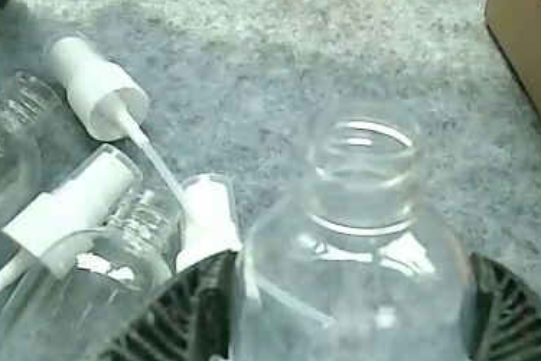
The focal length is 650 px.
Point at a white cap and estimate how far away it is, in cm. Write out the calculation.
Location: (97, 84)
Opposite edges: (69, 101), (120, 68)
Span in the image = √((120 − 69)² + (101 − 68)²) = 61 px
Physical span ≈ 2.0 cm
Depth = focal length × physical span / span in the image = 650 × 2.0 / 61 = 21.3 cm
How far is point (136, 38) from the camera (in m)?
0.253
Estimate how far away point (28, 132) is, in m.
0.215
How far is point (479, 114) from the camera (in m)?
0.236
